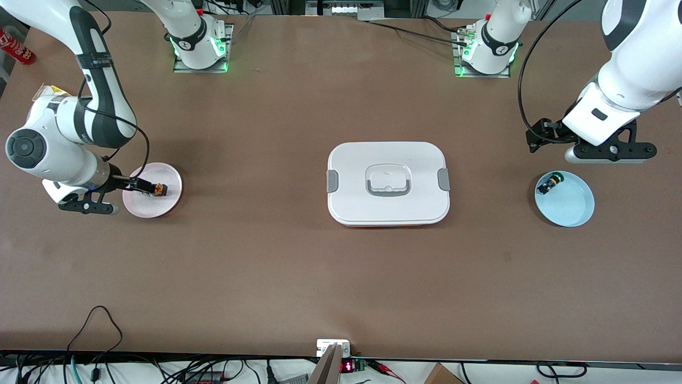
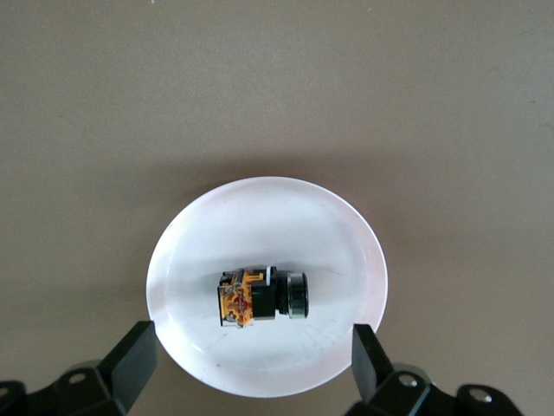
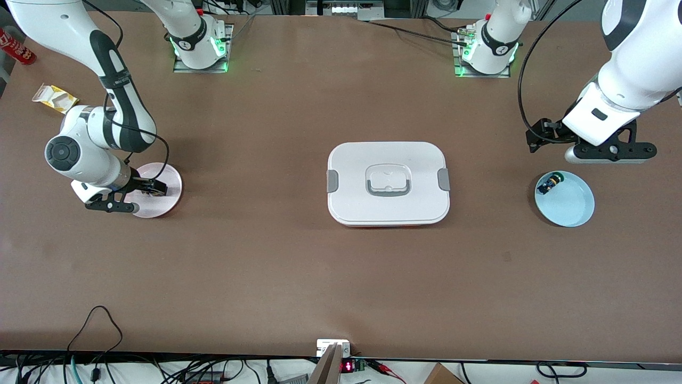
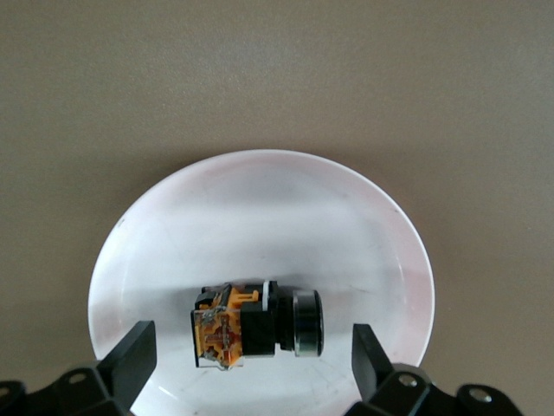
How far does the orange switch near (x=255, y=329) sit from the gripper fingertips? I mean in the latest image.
4 millimetres
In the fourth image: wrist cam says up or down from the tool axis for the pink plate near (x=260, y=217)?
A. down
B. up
B
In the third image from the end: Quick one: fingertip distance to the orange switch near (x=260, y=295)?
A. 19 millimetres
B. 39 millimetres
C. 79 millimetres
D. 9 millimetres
C
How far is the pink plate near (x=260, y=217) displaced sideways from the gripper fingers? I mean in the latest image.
1 millimetre to the right
